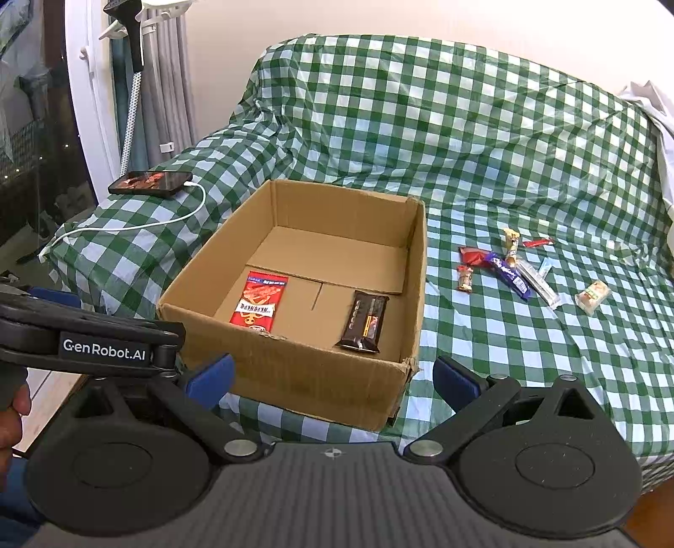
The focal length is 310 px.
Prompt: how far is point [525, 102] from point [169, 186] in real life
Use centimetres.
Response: 82.4 centimetres

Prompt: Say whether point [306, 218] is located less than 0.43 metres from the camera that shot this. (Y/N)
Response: N.

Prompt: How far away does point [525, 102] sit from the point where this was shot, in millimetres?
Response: Its depth is about 592 millimetres.

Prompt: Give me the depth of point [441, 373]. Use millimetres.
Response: 121 millimetres.

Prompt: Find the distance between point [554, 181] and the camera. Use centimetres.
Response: It's 64.8 centimetres away.

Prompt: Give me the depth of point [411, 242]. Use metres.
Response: Looks like 0.545 metres.

